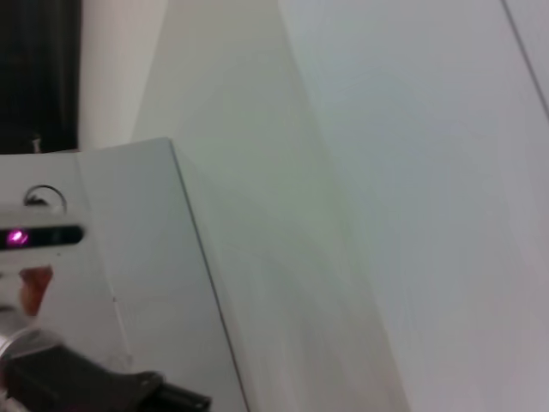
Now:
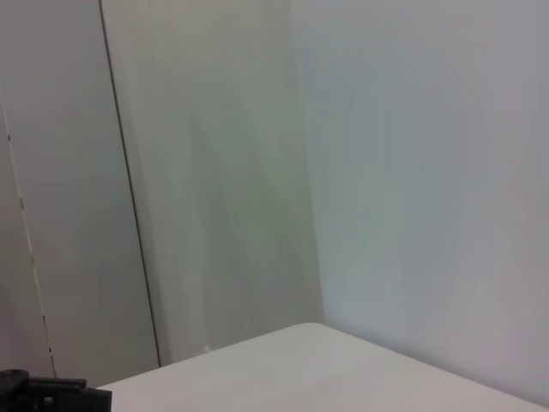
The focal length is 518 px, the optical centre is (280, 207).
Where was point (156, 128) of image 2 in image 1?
[242, 274]
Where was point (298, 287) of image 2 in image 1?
out of view
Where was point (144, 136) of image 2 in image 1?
[233, 282]
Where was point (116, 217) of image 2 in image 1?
[217, 361]
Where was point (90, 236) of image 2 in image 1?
[196, 383]
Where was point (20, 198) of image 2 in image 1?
[132, 357]
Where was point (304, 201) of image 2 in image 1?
[384, 332]
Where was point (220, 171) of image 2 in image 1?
[303, 309]
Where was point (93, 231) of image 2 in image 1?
[198, 378]
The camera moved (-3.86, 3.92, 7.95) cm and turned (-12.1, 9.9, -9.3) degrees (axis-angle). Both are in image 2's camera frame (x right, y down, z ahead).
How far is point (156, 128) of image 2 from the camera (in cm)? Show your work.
Same point in image 1: (242, 274)
Lens distortion: small
Corrected for the turn = (242, 274) rotated by (12.1, -9.9, 9.3) degrees = (149, 150)
Disparity in y = 150 - 128 = 22 px
Pixels from centre = 150 - 207 = -57 px
Depth = (focal length * move down - pixels from centre * move ahead) / disparity = (518 * 3.92 - (-57) * 7.95) / 22 = (2030.56 - (-453.15)) / 22 = 2483.71 / 22 = 112.9 cm
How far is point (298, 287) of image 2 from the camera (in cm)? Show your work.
Same point in image 1: out of view, so can't triangulate
Depth by eye ~ 82.7 cm
